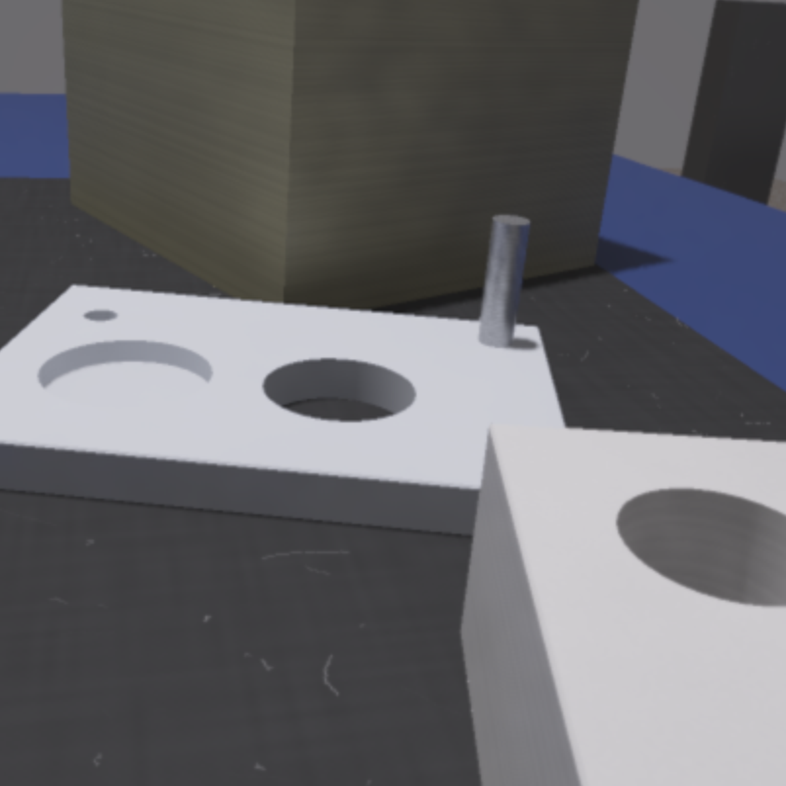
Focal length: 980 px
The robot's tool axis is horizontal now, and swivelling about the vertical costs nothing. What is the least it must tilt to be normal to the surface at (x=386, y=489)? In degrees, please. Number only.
2
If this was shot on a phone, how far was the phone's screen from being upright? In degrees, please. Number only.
24
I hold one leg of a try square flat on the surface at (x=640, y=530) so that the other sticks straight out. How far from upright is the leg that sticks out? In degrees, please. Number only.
90
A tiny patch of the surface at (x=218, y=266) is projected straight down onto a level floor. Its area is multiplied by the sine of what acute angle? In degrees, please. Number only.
0
